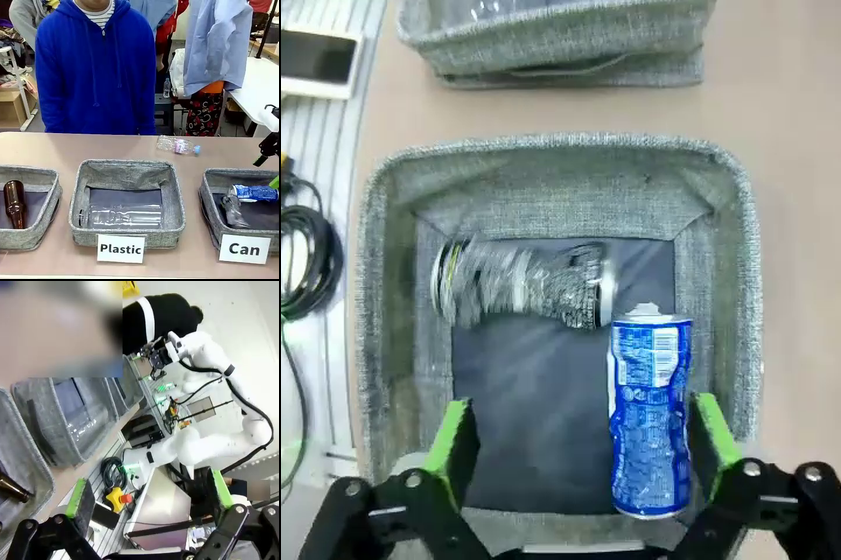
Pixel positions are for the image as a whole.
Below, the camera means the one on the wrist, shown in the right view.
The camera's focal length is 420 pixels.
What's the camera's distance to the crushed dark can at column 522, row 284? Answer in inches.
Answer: 11.1
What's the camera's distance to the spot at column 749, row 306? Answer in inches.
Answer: 8.2
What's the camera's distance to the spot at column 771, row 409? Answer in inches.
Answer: 10.9
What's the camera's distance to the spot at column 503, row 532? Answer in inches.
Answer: 10.0
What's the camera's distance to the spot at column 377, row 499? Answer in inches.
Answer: 3.4
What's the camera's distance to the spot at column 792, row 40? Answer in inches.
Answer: 11.7
